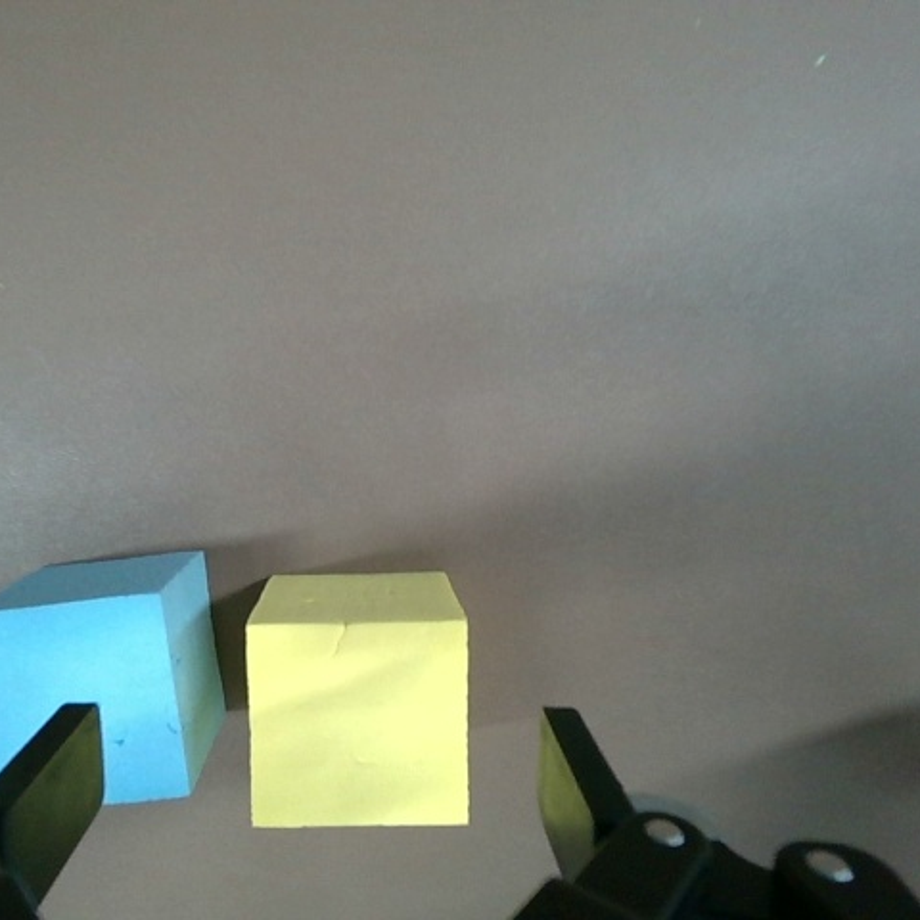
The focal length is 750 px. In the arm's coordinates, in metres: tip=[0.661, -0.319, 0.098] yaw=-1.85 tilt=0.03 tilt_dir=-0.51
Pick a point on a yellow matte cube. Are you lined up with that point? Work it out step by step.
Yellow matte cube: at (353, 656)
Where the gripper would land: (328, 686)
Error right in the image ≈ 0.008 m
Error up in the image ≈ 0.009 m
Image right, in the arm's axes = (cos(yaw), sin(yaw)) = (cos(-1.85), sin(-1.85)) = (-0.276, -0.961)
Image up, in the arm's axes = (-sin(yaw), cos(yaw)) = (0.961, -0.276)
Move = error right · image right + error up · image up = 0.008 · (-0.276, -0.961) + 0.009 · (0.961, -0.276) = (0.006, -0.010) m
Target = tip + move = (0.661, -0.319) + (0.006, -0.010) = (0.667, -0.329) m
Length of the move = √(0.006² + (-0.010)²) = 0.012 m
Lined up (within 0.02 m)? 0.012 < 0.02, so yes
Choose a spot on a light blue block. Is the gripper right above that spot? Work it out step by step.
Light blue block: at (112, 633)
Where the gripper would land: (328, 686)
Error right in the image ≈ -0.059 m
Error up in the image ≈ 0.015 m
Image right, in the arm's axes = (cos(yaw), sin(yaw)) = (cos(-1.85), sin(-1.85)) = (-0.276, -0.961)
Image up, in the arm's axes = (-sin(yaw), cos(yaw)) = (0.961, -0.276)
Move = error right · image right + error up · image up = -0.059 · (-0.276, -0.961) + 0.015 · (0.961, -0.276) = (0.031, 0.053) m
Target = tip + move = (0.661, -0.319) + (0.031, 0.053) = (0.692, -0.266) m
Length of the move = √(0.031² + 0.053²) = 0.061 m
Lined up (within 0.02 m)? 0.061 ≥ 0.02, so no
